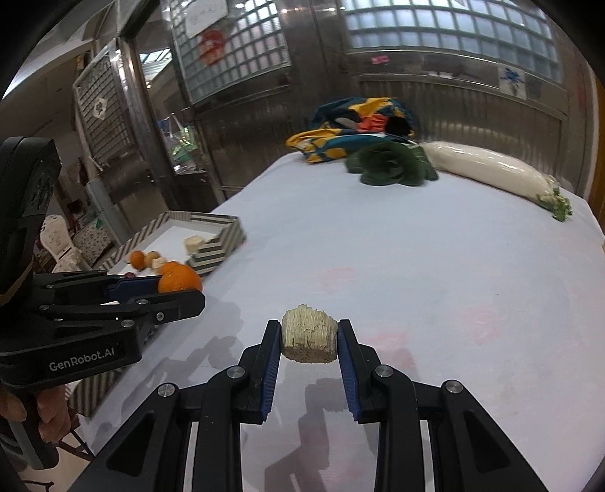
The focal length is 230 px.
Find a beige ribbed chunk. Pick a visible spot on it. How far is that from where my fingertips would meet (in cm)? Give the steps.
Where the fingertips would meet: at (306, 333), depth: about 12.9 cm
Beige ribbed chunk: at (307, 330), depth: about 10.8 cm
Forward = object depth - fingertip depth = 10.8 - 12.9 = -2.1 cm
Right of the fingertips: about 0.0 cm
Down from the fingertips: about -0.7 cm
Total distance = sqrt(forward^2 + right^2 + down^2) = sqrt((-2.1)^2 + 0.0^2 + (-0.7)^2) = 2.2 cm
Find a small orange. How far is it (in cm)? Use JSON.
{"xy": [181, 277], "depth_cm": 14.3}
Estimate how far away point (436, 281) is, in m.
0.203
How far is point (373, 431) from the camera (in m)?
0.123
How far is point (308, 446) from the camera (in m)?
0.123
